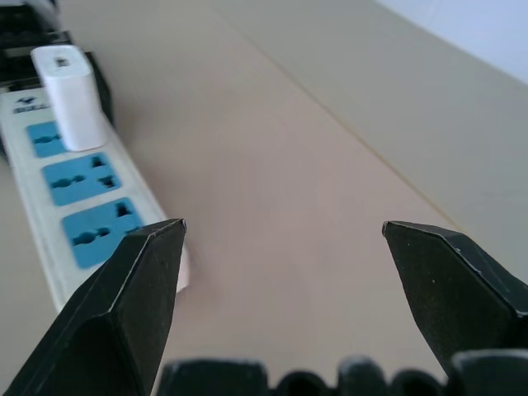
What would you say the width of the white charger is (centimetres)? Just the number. 2.6
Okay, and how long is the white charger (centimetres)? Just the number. 6.5
